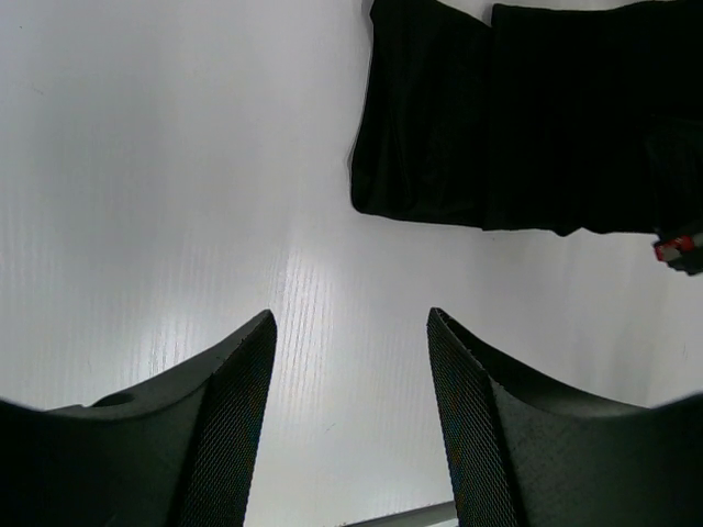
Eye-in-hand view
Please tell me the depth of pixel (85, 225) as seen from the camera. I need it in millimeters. 240 mm
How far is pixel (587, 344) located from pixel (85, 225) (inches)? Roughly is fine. 18 in
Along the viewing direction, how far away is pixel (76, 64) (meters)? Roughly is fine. 0.23 m
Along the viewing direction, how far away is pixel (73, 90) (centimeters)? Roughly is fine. 23 cm
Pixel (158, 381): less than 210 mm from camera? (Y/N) Y
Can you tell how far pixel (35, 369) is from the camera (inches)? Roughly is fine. 9 in
